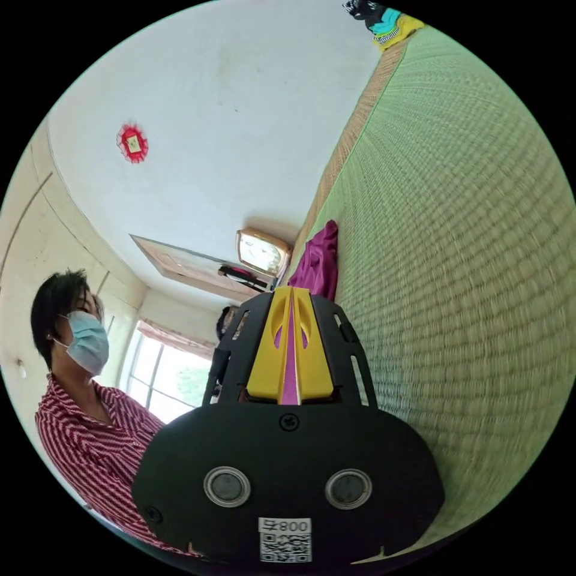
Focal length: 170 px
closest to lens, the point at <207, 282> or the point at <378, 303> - the point at <378, 303>
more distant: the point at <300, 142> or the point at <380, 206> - the point at <300, 142>
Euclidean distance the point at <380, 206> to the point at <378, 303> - 4.9 inches
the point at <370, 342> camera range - 5.3 inches
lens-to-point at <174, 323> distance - 113.2 inches
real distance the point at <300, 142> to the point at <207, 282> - 85.4 inches
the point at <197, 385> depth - 111.7 inches
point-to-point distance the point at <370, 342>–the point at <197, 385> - 150.9 inches
